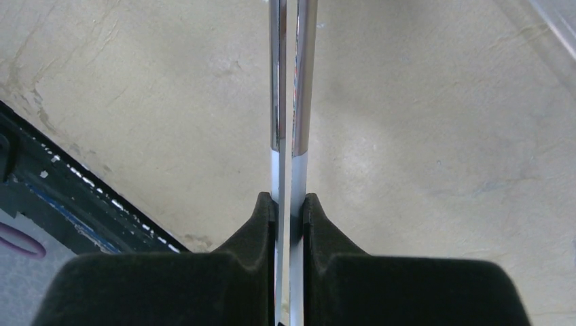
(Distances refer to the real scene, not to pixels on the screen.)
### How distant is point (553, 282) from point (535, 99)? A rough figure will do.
Approximately 138 mm

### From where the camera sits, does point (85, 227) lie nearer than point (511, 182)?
No

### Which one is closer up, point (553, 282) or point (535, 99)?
Point (535, 99)

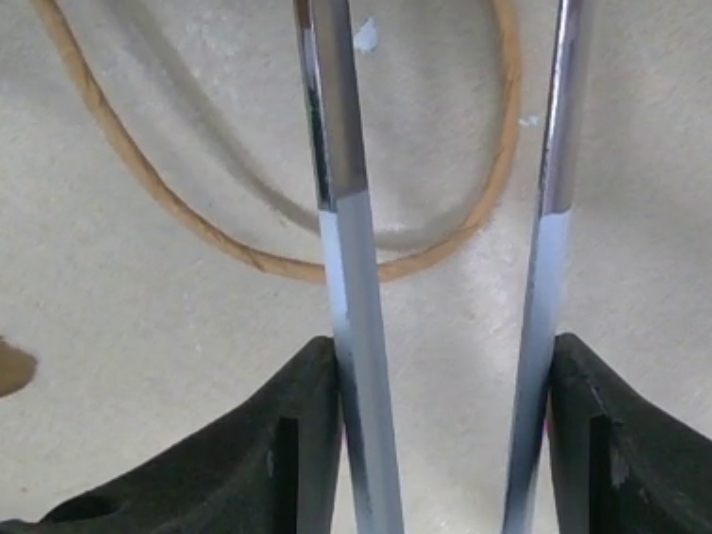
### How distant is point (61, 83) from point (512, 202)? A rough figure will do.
Approximately 104 mm

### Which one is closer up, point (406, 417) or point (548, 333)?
Point (548, 333)

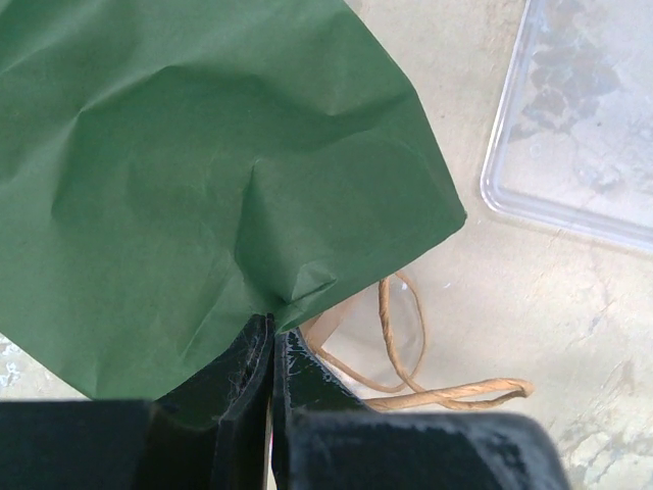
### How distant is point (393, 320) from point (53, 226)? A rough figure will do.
Approximately 254 mm

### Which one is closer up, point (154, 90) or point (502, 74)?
Point (154, 90)

